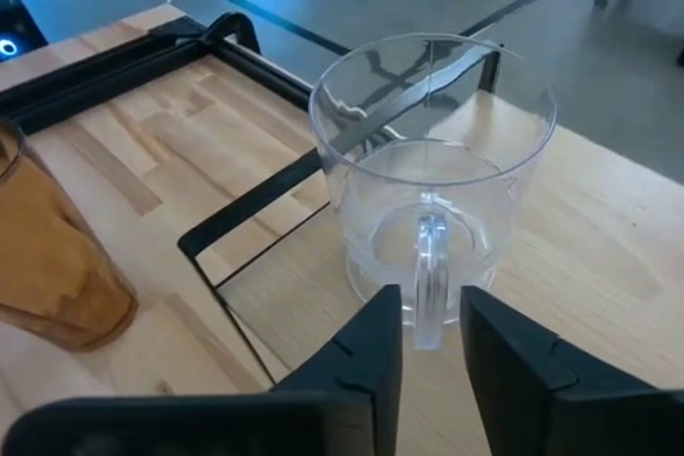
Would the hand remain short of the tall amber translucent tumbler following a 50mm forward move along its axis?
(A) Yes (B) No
(A) Yes
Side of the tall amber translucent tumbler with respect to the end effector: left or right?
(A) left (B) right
(A) left
